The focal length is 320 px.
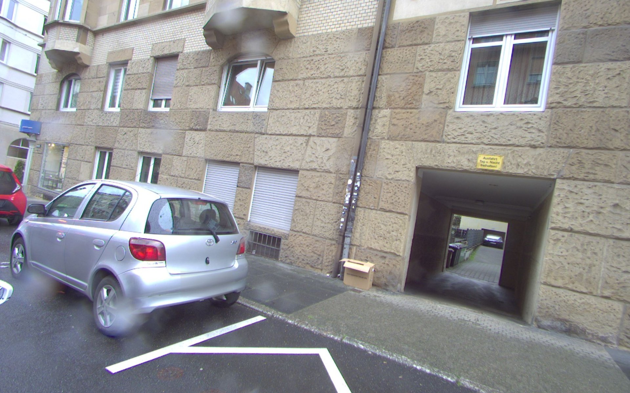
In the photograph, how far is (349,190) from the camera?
661cm

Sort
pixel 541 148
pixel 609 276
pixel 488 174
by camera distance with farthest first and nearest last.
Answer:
1. pixel 488 174
2. pixel 541 148
3. pixel 609 276

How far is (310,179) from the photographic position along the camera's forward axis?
7.35m

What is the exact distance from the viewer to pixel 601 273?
4.73 meters

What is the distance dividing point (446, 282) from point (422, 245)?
216 cm

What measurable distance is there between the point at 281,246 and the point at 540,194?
586 centimetres

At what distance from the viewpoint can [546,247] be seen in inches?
204

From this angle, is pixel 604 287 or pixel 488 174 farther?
pixel 488 174

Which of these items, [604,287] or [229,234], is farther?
[604,287]

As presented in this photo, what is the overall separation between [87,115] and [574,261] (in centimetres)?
1599

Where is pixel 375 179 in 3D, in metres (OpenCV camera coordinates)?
(1.20, -0.49, 6.57)

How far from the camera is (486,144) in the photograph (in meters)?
5.63

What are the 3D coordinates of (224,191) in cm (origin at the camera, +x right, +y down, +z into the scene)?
(-253, -37, 889)

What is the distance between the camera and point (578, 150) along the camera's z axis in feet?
16.3

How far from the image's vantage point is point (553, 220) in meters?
5.03

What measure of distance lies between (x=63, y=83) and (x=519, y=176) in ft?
59.5

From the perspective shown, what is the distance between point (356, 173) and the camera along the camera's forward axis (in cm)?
679

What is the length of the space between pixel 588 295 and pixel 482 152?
2.58m

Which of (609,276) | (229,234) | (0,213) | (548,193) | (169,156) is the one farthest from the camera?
(169,156)

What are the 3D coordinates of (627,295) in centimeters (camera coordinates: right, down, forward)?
(437, 122, 455)

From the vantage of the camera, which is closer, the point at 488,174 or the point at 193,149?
the point at 488,174

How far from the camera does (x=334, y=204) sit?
22.9 ft

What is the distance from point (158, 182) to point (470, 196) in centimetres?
1098
